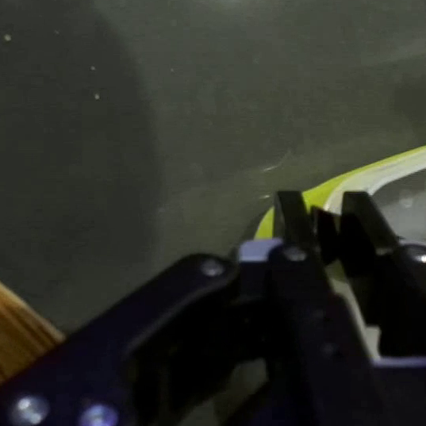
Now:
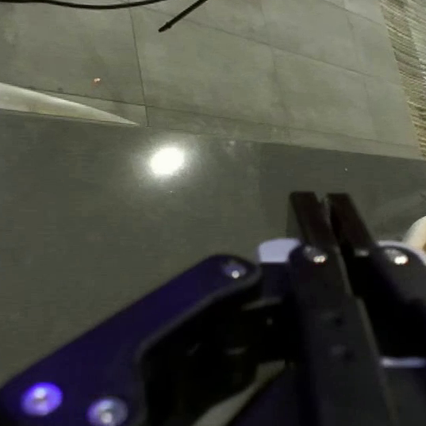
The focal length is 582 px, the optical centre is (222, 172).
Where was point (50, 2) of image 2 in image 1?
out of view
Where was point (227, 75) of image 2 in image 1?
out of view
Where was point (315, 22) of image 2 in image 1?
out of view
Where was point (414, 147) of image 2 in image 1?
out of view
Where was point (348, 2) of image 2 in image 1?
out of view
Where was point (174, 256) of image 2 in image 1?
[366, 49]
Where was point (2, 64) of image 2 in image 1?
out of view
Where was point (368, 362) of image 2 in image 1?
on the gripper
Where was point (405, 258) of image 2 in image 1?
on the gripper
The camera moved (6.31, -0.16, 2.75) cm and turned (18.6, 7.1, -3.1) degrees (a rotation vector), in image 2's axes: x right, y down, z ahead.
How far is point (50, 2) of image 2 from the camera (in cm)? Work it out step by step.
Same point in image 1: out of view, so can't triangulate
Estimated depth ≈ 135.0 cm
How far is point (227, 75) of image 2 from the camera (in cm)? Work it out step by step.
Same point in image 1: out of view, so can't triangulate
Estimated depth ≈ 176.4 cm
